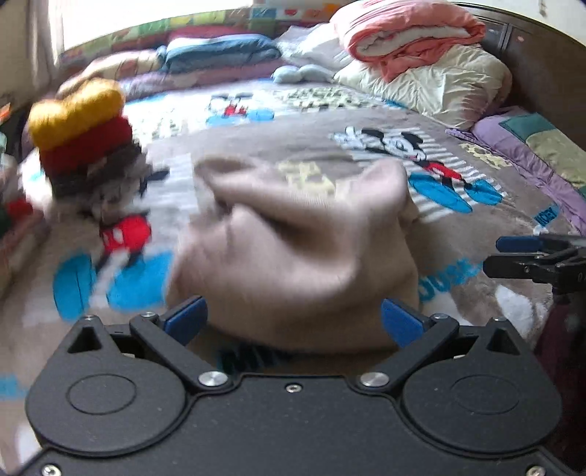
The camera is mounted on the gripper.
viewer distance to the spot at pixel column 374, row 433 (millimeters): 43
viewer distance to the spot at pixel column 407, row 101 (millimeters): 778
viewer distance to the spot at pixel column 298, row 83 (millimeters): 979
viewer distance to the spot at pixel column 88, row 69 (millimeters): 856
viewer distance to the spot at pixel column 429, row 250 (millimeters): 337
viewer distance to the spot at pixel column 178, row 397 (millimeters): 50
